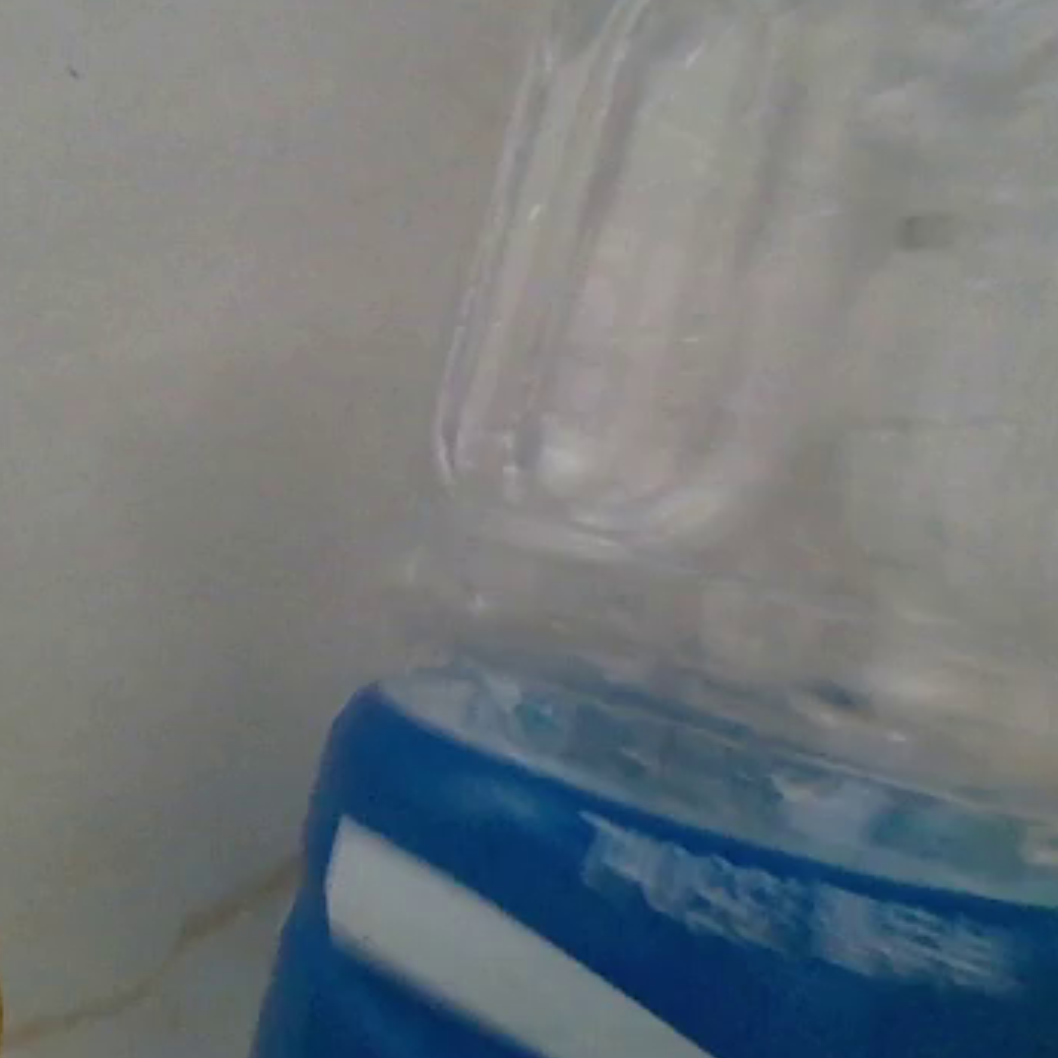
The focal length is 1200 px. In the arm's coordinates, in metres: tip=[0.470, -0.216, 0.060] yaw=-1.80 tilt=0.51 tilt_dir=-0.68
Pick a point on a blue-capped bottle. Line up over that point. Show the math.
Blue-capped bottle: at (705, 934)
Where the gripper would land: (549, 965)
Gap right in the image ≈ 0.003 m
Gap up in the image ≈ 0.011 m
Image right, in the arm's axes = (cos(yaw), sin(yaw)) = (cos(-1.80), sin(-1.80)) = (-0.227, -0.974)
Image up, in the arm's axes = (-sin(yaw), cos(yaw)) = (0.974, -0.227)
Move = gap right * image right + gap up * image up = 0.003 * (-0.227, -0.974) + 0.011 * (0.974, -0.227) = (0.010, -0.005) m
Target = tip + move = (0.470, -0.216) + (0.010, -0.005) = (0.480, -0.221) m
Length of the move = sqrt(0.010^2 + (-0.005)^2) = 0.011 m
Lined up already (within 0.02 m)? 0.011 < 0.02, so yes
